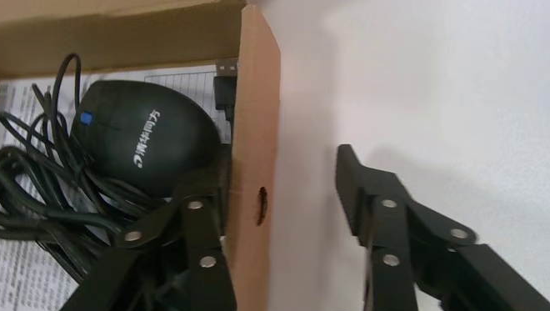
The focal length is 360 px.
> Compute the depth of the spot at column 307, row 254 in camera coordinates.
about 20.3 cm
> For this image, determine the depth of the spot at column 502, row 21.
about 19.0 cm
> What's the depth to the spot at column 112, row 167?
about 18.7 cm
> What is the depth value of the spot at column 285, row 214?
about 20.8 cm
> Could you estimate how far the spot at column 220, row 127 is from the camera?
about 21.2 cm
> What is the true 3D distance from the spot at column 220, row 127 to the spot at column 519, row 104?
about 15.7 cm
